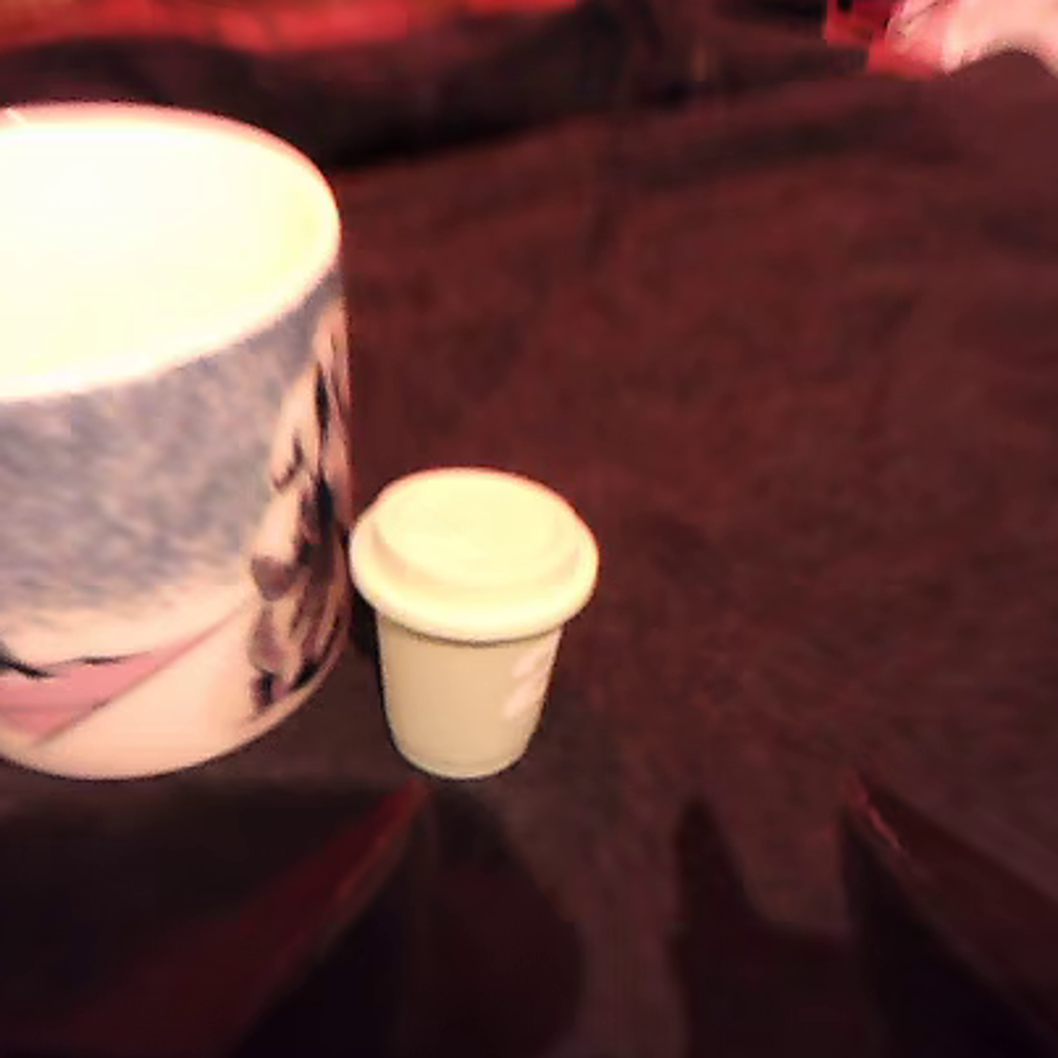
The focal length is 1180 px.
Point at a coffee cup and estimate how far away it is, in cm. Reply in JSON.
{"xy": [51, 437], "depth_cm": 14.3}
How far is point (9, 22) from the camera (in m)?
0.45
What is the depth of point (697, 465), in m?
0.25
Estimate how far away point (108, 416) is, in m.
0.14
